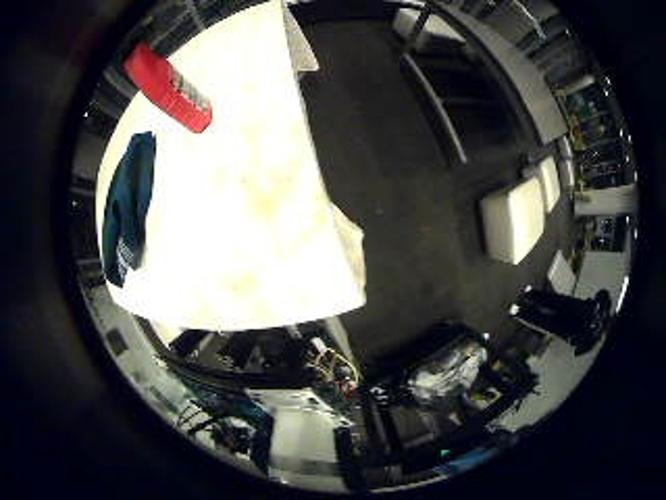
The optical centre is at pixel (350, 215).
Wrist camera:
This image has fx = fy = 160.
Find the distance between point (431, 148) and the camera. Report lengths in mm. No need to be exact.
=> The z-distance from the camera to point (431, 148) is 938 millimeters.
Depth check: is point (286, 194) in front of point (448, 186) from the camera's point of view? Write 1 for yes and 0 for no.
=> 1
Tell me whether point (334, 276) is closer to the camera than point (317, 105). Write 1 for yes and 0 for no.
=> 1
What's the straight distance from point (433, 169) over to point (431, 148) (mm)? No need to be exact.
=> In the real scene, point (433, 169) and point (431, 148) are separated by 145 millimeters, point to point.
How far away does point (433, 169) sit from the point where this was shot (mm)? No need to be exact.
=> The depth of point (433, 169) is 929 millimeters.
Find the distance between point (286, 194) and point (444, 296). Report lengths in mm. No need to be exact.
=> The vector from point (286, 194) to point (444, 296) has a length of 1185 millimeters.
